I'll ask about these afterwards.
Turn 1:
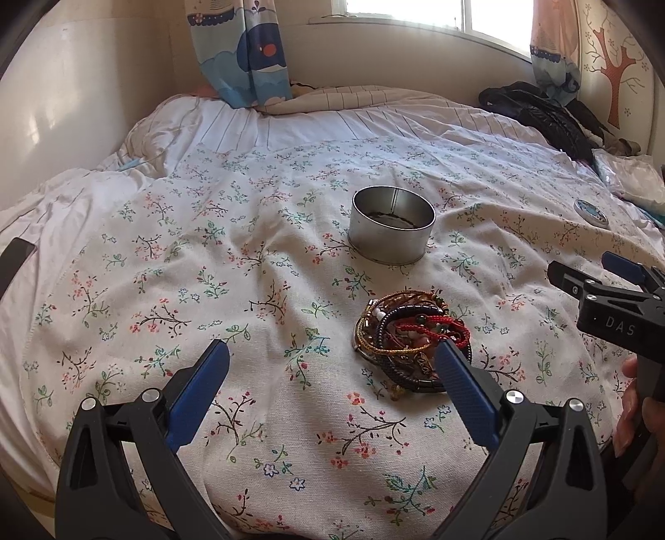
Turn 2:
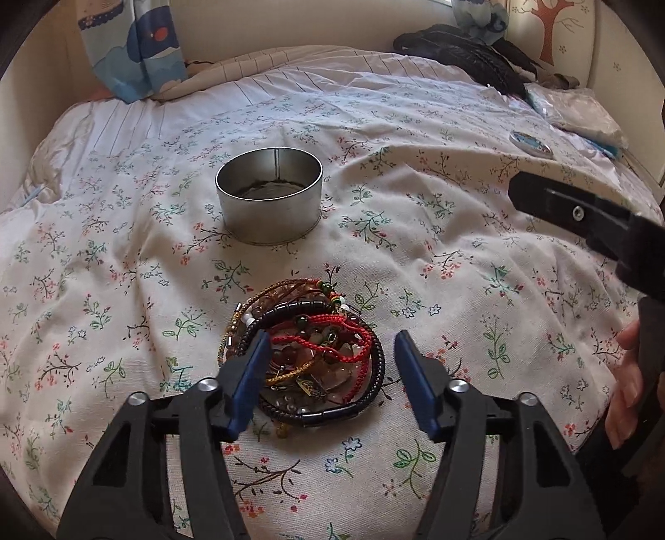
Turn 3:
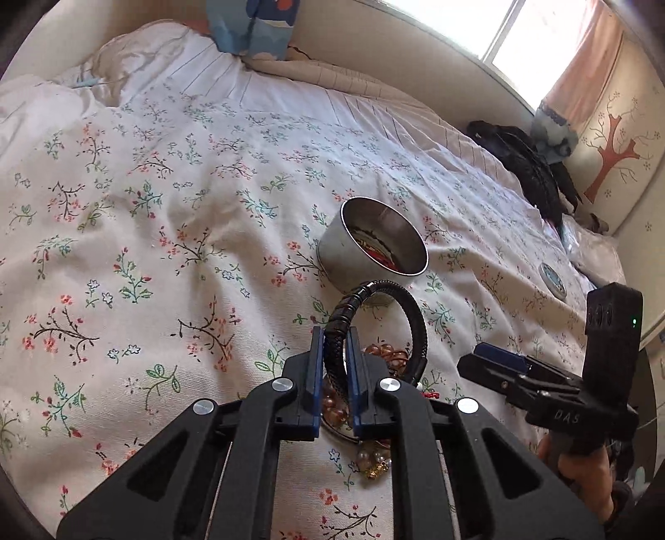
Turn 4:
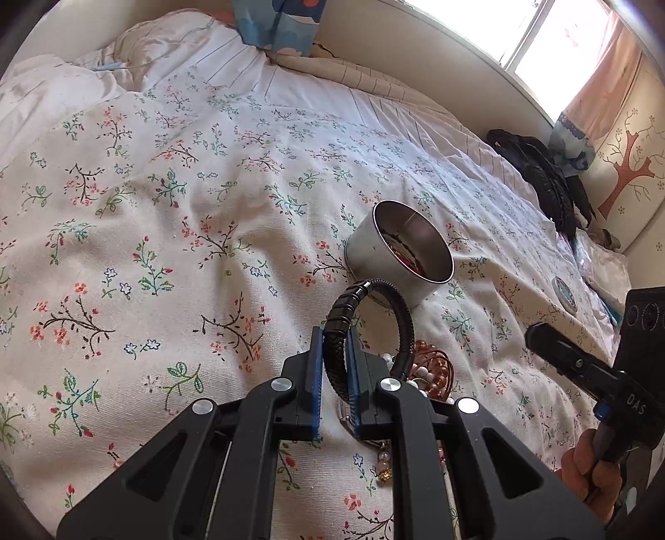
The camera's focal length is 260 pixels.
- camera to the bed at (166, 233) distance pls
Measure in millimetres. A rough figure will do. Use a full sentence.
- The distance between the lens and the bed at (166, 233) is 188 mm.
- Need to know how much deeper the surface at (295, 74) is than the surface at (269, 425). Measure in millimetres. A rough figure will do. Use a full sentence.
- The front-to-back separation from the surface at (269, 425) back to the surface at (295, 74) is 545 mm.
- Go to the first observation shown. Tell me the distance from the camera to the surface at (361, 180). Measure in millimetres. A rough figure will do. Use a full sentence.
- The surface at (361, 180) is at a depth of 400 mm.
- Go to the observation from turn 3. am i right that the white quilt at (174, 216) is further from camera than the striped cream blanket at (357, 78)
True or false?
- False.
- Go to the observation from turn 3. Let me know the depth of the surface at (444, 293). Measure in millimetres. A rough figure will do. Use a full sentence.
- The range from the camera to the surface at (444, 293) is 272 mm.
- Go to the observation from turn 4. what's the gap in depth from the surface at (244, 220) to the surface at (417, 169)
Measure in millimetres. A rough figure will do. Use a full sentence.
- The surface at (417, 169) sits deeper in the scene than the surface at (244, 220), by 238 mm.
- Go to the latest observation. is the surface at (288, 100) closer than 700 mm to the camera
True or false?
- True.
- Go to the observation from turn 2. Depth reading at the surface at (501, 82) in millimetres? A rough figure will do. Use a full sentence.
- The camera is separated from the surface at (501, 82) by 572 mm.
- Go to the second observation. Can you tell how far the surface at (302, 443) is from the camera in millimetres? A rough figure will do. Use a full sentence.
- The z-distance from the camera to the surface at (302, 443) is 112 mm.
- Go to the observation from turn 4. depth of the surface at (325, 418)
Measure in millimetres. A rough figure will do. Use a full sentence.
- The surface at (325, 418) lies at roughly 127 mm from the camera.
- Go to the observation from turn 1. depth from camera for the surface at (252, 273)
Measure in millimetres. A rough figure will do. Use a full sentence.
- The camera is separated from the surface at (252, 273) by 287 mm.
